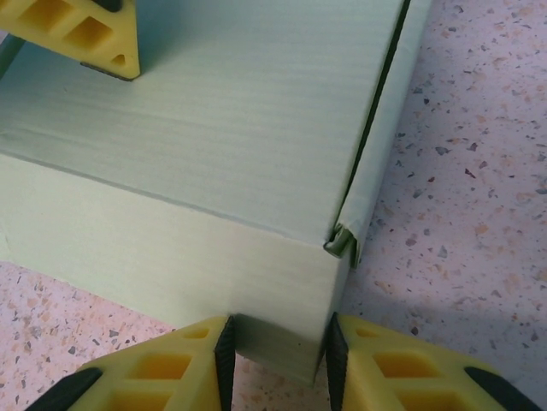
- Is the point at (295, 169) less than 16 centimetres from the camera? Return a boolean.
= True
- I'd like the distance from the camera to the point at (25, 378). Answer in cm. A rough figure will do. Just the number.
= 12
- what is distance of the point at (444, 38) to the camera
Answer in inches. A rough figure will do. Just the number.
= 5
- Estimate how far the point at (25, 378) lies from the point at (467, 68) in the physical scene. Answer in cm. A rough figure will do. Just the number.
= 20
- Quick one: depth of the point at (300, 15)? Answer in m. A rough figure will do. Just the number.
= 0.10
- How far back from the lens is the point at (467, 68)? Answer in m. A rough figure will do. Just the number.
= 0.12
